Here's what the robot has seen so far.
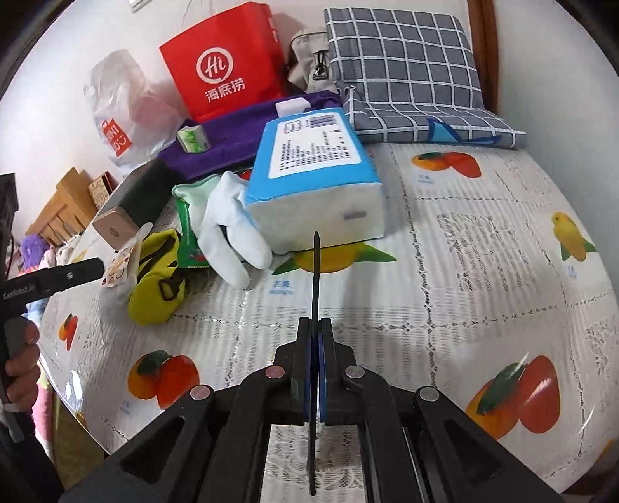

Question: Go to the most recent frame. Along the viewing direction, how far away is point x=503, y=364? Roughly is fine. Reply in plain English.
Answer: It's about 96 mm away.

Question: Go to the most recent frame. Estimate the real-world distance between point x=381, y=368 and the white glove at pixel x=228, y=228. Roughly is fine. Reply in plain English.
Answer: Approximately 137 mm.

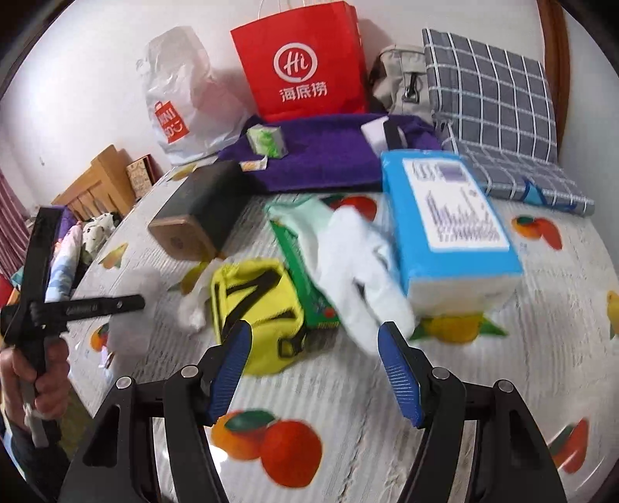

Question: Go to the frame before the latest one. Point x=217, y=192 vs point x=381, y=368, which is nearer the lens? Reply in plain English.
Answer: That would be point x=381, y=368.

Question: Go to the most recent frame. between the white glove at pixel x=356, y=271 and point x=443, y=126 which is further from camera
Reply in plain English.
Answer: Point x=443, y=126, it's more distant.

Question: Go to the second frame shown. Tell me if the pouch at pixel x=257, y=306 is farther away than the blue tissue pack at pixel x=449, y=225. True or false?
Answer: True

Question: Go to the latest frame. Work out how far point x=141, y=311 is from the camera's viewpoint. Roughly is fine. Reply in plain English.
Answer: The depth is 209 mm.

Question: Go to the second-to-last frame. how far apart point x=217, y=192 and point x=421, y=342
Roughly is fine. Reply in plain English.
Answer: Estimated: 191 mm.

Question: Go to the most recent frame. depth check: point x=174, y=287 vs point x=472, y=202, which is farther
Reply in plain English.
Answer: Probably point x=174, y=287.

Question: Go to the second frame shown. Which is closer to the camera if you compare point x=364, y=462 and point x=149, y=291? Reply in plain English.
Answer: Point x=364, y=462 is in front.

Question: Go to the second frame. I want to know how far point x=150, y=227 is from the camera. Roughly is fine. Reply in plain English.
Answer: Close to 230 mm.

